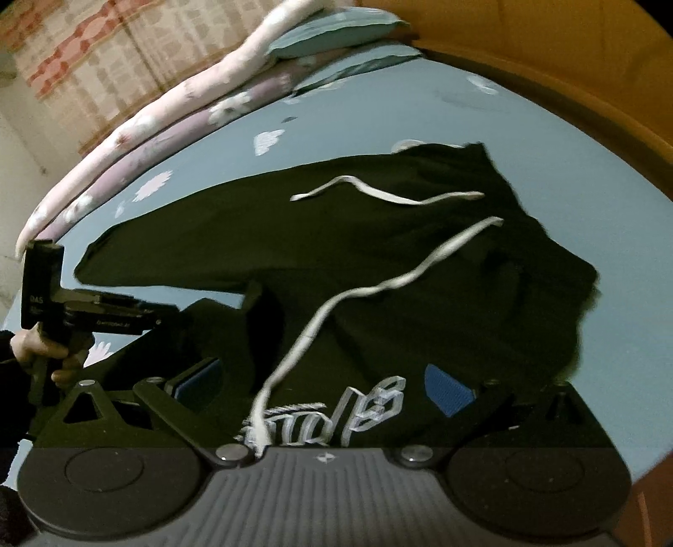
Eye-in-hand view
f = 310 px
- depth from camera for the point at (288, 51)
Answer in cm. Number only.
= 75.2
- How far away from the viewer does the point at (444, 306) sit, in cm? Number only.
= 24.7
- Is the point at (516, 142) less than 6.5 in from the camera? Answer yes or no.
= No.
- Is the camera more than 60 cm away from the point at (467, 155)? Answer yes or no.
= No.
